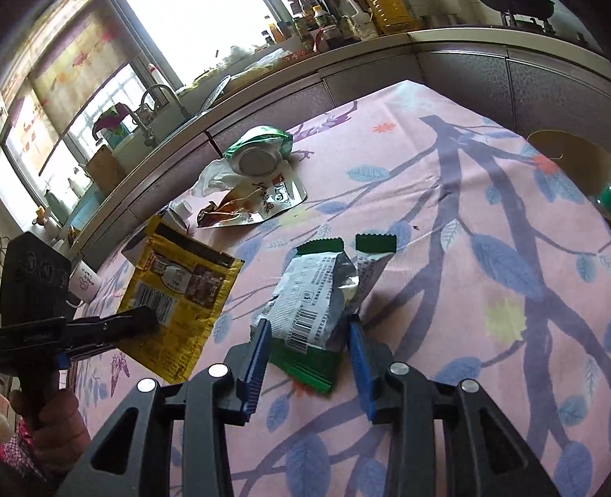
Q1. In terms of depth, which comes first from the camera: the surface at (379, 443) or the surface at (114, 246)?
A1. The surface at (379, 443).

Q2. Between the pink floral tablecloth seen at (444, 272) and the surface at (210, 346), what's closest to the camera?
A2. The pink floral tablecloth seen at (444, 272).

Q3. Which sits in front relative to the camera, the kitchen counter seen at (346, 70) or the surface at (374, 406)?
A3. The surface at (374, 406).

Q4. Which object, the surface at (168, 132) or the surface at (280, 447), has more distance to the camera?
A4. The surface at (168, 132).

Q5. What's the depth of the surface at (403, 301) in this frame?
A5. Around 12.4cm.

